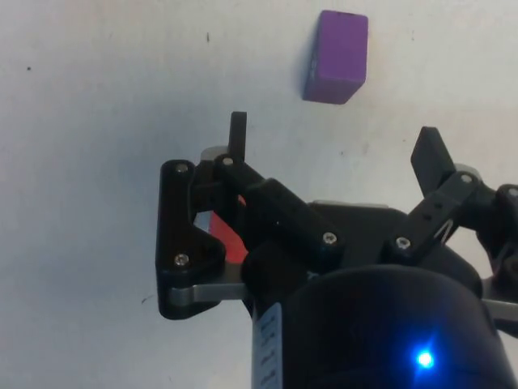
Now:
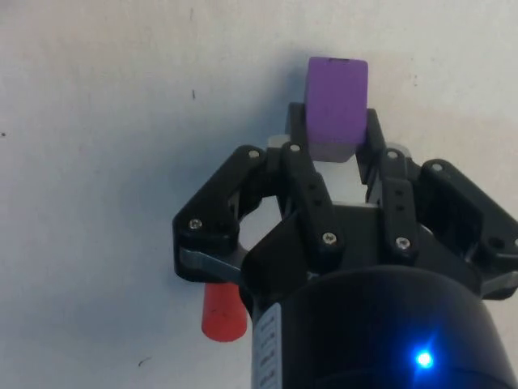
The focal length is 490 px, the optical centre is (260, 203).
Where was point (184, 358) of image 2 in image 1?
hidden
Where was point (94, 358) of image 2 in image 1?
[99, 295]
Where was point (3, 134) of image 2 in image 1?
[28, 68]
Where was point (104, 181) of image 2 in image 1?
[120, 119]
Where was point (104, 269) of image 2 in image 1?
[114, 207]
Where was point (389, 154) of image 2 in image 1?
moved
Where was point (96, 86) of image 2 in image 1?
[118, 25]
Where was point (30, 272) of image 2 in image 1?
[44, 207]
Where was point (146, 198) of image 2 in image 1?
[157, 139]
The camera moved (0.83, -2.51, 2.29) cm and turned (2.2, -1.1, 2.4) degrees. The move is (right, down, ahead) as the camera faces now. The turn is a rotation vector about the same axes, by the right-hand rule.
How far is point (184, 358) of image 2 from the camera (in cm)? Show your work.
Same point in image 1: hidden, so can't triangulate
Depth by eye ~ 41.6 cm
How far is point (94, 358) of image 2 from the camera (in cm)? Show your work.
Same point in image 1: (99, 295)
Lens distortion: small
Without the rotation = (99, 295) rotated by (-2.2, 1.1, -2.4) degrees = (112, 321)
Parallax in y = 321 - 358 = -37 px
Pixels from centre = 321 - 203 = 118 px
Depth = (focal length * move down - pixels from centre * move ahead) / parallax = (490 * (-2.51) - 118 * 2.29) / (-37) = (-1229.9 - 270.22) / (-37) = -1500.12 / (-37) = 40.5 cm
